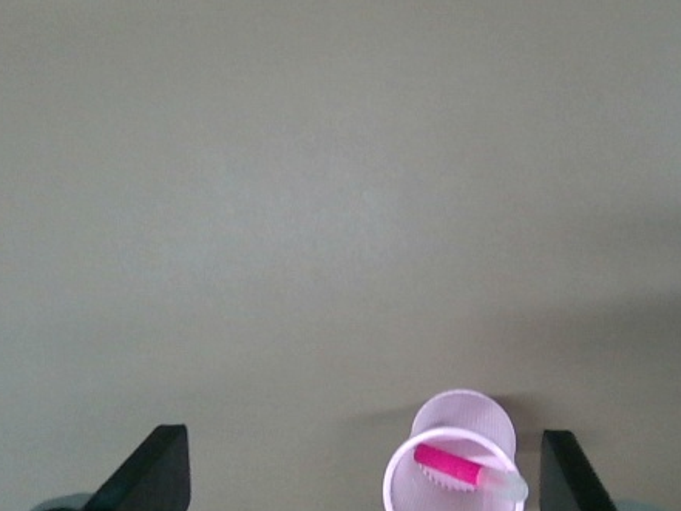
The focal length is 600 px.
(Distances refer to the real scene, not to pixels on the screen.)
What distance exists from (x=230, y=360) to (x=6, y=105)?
1.011 ft

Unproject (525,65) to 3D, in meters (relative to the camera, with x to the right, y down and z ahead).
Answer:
(0.142, -0.145, 0.441)

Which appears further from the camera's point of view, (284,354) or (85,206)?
(85,206)

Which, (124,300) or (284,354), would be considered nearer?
(284,354)

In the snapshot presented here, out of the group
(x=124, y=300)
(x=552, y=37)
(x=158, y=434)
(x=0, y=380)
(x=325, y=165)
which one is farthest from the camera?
(x=0, y=380)

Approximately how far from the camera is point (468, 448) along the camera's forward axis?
0.431 metres

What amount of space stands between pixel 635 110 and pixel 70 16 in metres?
0.482

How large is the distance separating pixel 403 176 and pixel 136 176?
23.4 cm

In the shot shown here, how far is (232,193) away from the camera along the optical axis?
0.512m

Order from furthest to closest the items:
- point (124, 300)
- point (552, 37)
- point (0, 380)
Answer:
point (0, 380) > point (124, 300) > point (552, 37)

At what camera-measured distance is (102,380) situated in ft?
1.823

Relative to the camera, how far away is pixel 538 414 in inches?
17.90

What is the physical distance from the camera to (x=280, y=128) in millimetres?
497

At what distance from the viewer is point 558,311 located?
0.446 m

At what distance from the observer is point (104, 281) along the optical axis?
549 millimetres

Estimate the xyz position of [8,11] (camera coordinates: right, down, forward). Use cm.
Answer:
(-29.6, -21.9, 55.9)

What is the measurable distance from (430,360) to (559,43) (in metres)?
0.265

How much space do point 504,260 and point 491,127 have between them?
10.3cm

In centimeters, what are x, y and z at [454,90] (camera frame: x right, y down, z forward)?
(8.9, -12.9, 45.7)

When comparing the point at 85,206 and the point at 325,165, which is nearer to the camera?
the point at 325,165

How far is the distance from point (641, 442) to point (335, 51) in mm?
387

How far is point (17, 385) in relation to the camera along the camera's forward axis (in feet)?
1.900

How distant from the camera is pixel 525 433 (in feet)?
1.503
